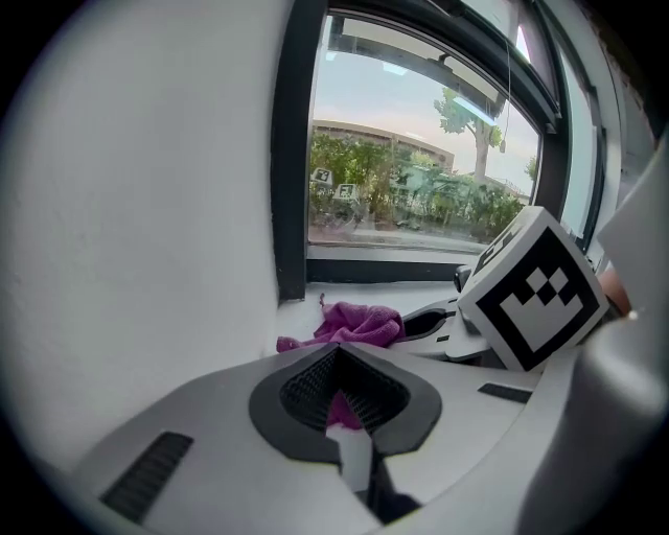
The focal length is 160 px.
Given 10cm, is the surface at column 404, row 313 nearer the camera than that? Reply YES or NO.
NO
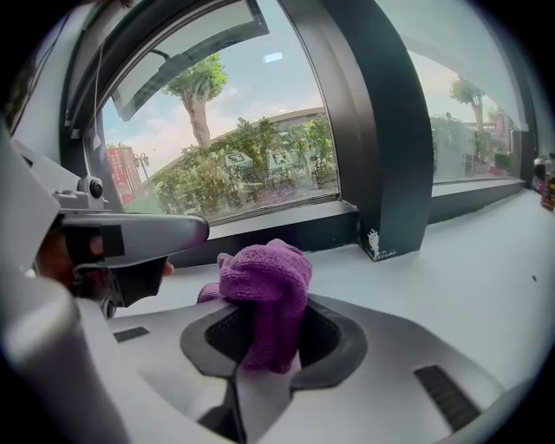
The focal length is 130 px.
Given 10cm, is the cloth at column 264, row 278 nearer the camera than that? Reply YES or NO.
YES
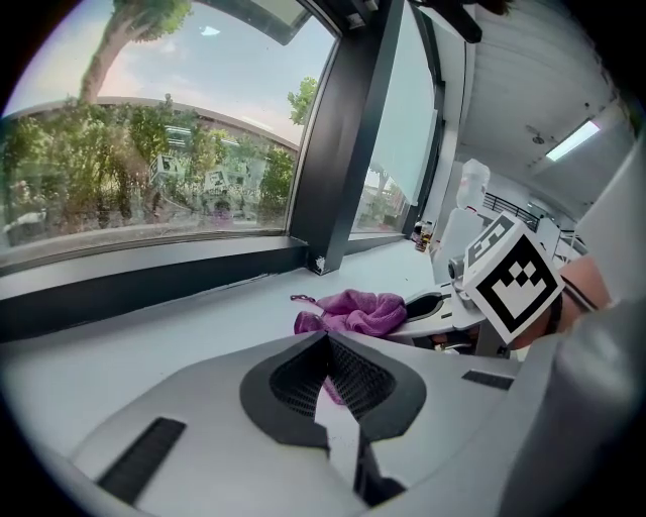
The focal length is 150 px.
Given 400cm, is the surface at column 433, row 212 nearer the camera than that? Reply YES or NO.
YES
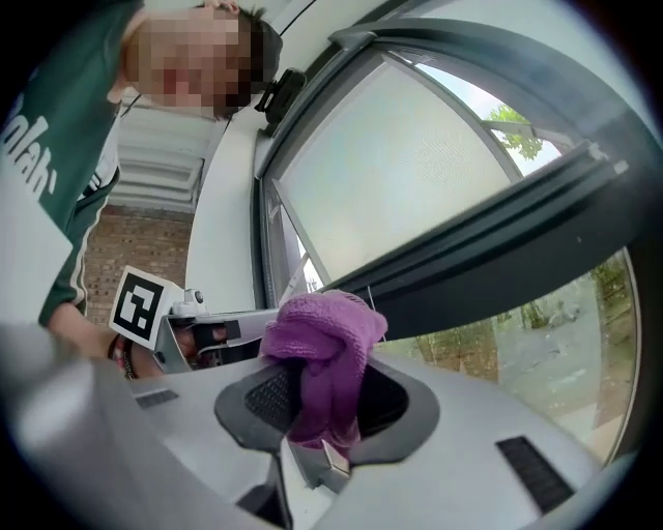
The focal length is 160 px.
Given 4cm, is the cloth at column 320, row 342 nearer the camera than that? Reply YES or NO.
NO
